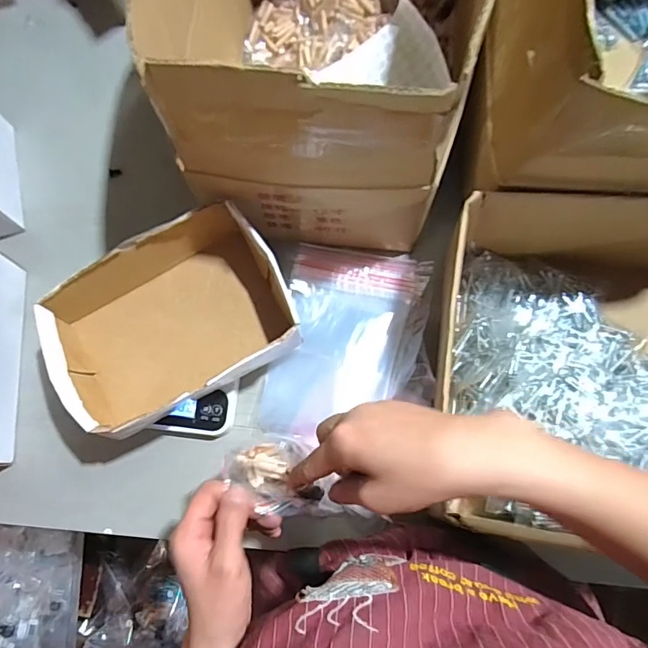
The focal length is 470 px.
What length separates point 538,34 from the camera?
0.43 meters

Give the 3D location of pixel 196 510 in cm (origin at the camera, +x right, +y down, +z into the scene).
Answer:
(-10.0, 14.7, 34.0)

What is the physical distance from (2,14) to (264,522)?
30.83 inches

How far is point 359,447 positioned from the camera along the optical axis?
0.30m

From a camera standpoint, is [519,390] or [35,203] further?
[35,203]

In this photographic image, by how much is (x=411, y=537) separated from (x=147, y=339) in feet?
1.18

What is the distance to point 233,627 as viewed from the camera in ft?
1.02

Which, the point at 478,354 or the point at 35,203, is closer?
the point at 478,354

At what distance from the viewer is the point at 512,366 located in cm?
48.9

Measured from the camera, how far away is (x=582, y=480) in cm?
27.4

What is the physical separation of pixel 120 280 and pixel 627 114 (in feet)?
1.52

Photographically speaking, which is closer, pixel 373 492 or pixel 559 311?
pixel 373 492

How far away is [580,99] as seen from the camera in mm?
380

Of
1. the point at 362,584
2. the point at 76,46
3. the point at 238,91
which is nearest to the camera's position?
the point at 362,584

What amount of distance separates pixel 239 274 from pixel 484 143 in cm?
27.2

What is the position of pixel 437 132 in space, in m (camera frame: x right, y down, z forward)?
(0.084, -0.140, 0.415)

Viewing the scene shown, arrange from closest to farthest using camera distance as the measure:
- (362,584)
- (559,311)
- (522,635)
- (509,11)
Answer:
(522,635) < (362,584) < (509,11) < (559,311)

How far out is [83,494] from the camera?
0.52m

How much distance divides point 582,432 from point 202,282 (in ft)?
1.38

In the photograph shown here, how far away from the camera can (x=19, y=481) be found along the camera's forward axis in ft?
1.71

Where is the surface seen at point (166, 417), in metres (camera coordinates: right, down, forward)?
(-0.180, 0.110, 0.511)

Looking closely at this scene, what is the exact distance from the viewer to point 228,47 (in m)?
0.64

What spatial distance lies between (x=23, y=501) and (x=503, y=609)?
20.90 inches
